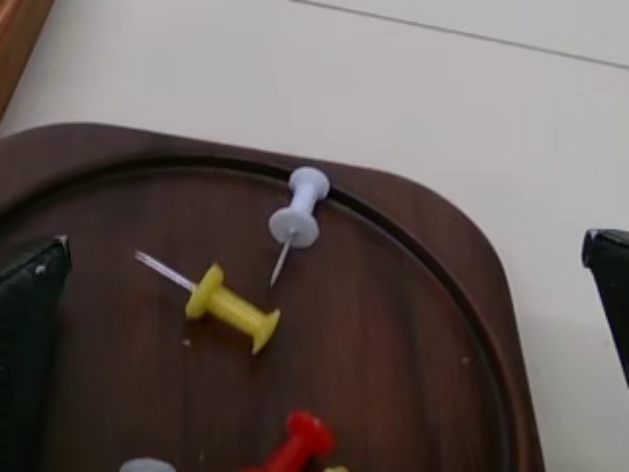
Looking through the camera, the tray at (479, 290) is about 13 centimeters away.
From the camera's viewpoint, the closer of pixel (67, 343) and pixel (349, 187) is pixel (67, 343).
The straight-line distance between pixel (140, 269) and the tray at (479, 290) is 6 centimeters.
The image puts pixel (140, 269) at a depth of 12 centimeters.
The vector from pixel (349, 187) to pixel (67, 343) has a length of 6 centimeters.
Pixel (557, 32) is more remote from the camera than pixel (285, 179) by 8 centimeters.
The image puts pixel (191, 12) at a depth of 19 centimeters.
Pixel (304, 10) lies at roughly 20 centimeters from the camera.
